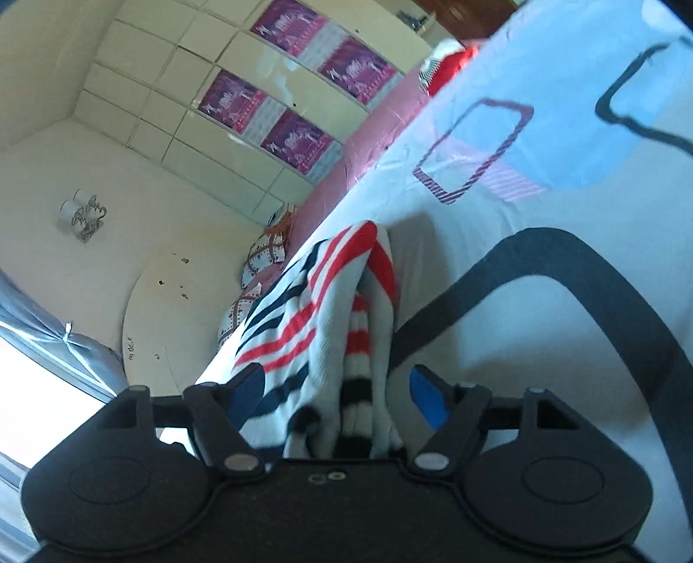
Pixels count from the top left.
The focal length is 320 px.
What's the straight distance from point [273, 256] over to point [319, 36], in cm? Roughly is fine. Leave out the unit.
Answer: 167
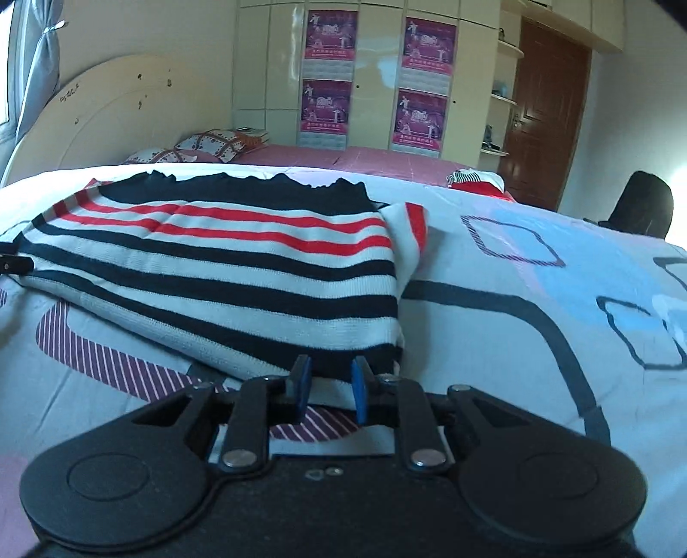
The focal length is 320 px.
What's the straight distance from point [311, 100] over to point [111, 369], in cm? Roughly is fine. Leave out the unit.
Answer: 259
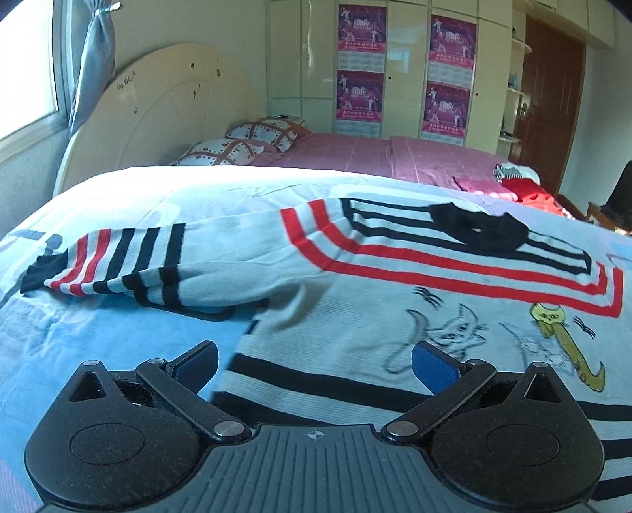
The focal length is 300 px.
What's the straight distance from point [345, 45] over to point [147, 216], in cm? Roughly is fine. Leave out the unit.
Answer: 236
